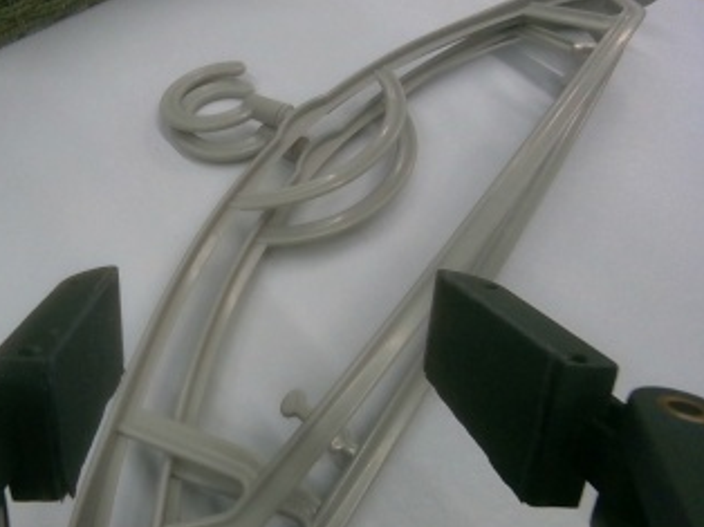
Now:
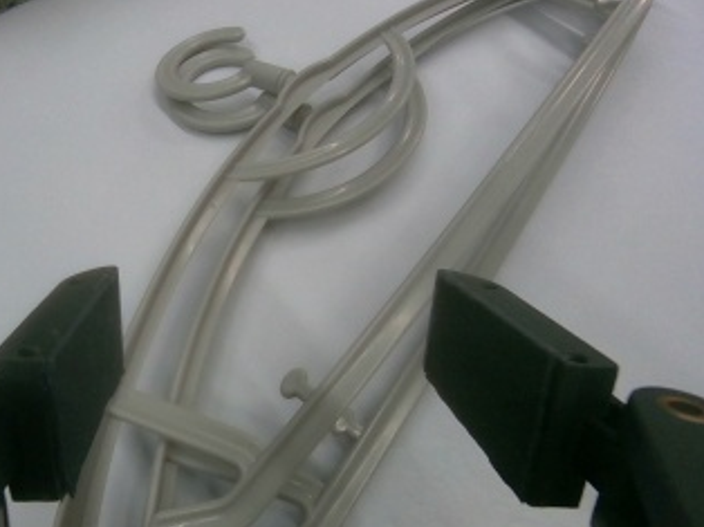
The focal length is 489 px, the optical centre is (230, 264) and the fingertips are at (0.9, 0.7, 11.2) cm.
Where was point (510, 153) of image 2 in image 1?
[495, 186]
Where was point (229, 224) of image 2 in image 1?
[230, 251]
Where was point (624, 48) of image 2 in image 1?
[600, 88]
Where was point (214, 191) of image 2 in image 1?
[216, 220]
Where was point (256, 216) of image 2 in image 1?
[256, 243]
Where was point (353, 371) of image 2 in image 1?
[350, 390]
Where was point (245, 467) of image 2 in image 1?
[247, 483]
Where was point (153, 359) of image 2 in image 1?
[158, 380]
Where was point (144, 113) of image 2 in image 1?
[149, 142]
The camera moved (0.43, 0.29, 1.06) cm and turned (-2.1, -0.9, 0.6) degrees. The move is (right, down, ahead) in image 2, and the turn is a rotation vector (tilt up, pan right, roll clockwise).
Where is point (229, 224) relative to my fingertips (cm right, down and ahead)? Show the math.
In image 1: (230, 251)
Lens distortion: small
With the camera's turn undone = (230, 251) rotated by (2.1, 0.9, -0.6) degrees = (237, 233)
Disparity in y = 233 − 224 = 9 px, too small to triangulate
Estimated depth ≈ 21.9 cm
Right of the camera = (x − centre x) × depth / focal length = (229 − 230) × 21.9 / 489 = 0.0 cm
Down from the camera = (y − centre y) × depth / focal length = (224 − 264) × 21.9 / 489 = -1.8 cm
Offset = (right, down, depth) − fingertips = (0.0, -1.8, 21.9) − (0.9, 0.7, 11.2) = (-0.9, -2.5, 10.7) cm
Would closing now pinch that exact spot? no
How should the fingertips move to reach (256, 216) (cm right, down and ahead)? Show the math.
In image 1: (256, 243)
Lens distortion: small
With the camera's turn undone = (256, 243) rotated by (2.1, 0.9, -0.6) degrees = (263, 225)
Disparity in y = 225 − 216 = 9 px, too small to triangulate
Estimated depth ≈ 21.2 cm
Right of the camera = (x − centre x) × depth / focal length = (256 − 230) × 21.2 / 489 = 1.1 cm
Down from the camera = (y − centre y) × depth / focal length = (216 − 264) × 21.2 / 489 = -2.1 cm
Offset = (right, down, depth) − fingertips = (1.1, -2.1, 21.2) − (0.9, 0.7, 11.2) = (0.2, -2.8, 10.0) cm
Would closing now pinch that exact spot? no
